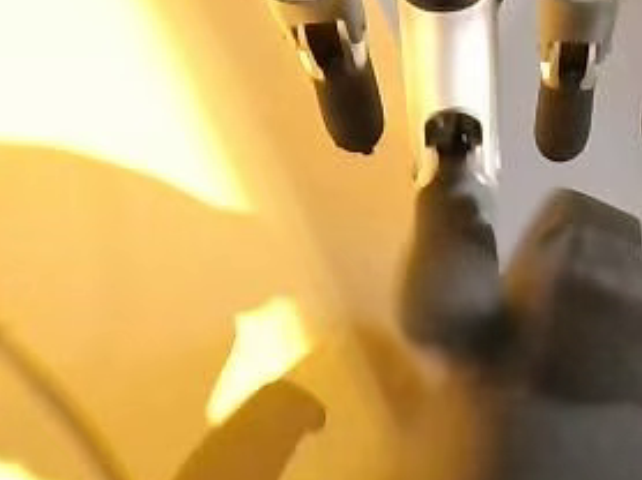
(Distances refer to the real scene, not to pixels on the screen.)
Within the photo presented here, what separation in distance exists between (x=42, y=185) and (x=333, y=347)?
0.07 metres

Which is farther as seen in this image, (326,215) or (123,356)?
(326,215)

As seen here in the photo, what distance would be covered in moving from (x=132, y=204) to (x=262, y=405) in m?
0.05

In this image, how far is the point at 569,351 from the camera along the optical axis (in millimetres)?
91

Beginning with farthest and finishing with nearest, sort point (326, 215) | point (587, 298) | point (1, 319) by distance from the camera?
point (326, 215), point (1, 319), point (587, 298)

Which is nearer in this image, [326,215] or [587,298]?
[587,298]

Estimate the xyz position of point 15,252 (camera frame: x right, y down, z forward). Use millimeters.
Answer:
(-48, 2, 133)

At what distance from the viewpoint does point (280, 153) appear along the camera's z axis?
0.594ft

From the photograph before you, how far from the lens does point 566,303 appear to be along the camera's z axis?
0.314ft

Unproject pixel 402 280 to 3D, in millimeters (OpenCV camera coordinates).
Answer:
(13, 6, 113)

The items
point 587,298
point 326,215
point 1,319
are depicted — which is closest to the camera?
point 587,298

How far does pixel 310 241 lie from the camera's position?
0.18 metres

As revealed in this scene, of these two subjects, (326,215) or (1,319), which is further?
(326,215)

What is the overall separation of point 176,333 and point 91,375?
0.67 inches

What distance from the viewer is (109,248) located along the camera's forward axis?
14.3cm

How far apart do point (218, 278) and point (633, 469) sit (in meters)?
0.10

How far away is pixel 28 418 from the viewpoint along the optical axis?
5.27 inches

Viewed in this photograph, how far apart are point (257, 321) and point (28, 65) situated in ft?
0.21

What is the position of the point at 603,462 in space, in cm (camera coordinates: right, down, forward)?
(3.4, 2.7, 7.8)

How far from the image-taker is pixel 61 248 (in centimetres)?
13.7

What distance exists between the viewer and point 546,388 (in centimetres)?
8.7

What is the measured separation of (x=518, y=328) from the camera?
0.323 feet

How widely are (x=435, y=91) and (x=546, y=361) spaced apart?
0.07m
